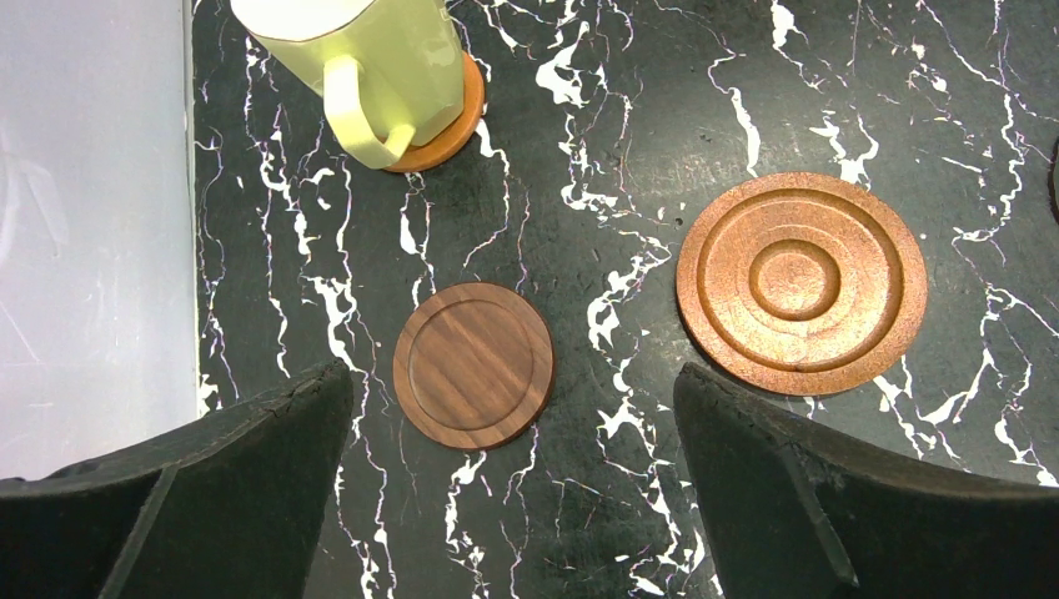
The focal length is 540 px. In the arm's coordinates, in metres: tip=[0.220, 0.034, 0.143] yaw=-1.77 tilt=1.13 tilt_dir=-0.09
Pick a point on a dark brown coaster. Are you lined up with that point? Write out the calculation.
Dark brown coaster: pixel (472, 356)
Spot straight below the gripper: (570, 401)
Offset right in the image ~ -0.052 m
Offset up in the image ~ 0.023 m
Image right, in the arm's axes = (cos(yaw), sin(yaw)) = (cos(-1.77), sin(-1.77)) = (-0.198, -0.980)
Image up, in the arm's axes = (-sin(yaw), cos(yaw)) = (0.980, -0.198)
Move = offset right * image right + offset up * image up = -0.052 * (-0.198, -0.980) + 0.023 * (0.980, -0.198) = (0.033, 0.046) m
Goal = tip + move = (0.220, 0.034) + (0.033, 0.046) = (0.253, 0.080) m
Distance to move = sqrt(0.033**2 + 0.046**2) = 0.057 m
Lined up (within 0.02 m)? 0.057 >= 0.02, so no
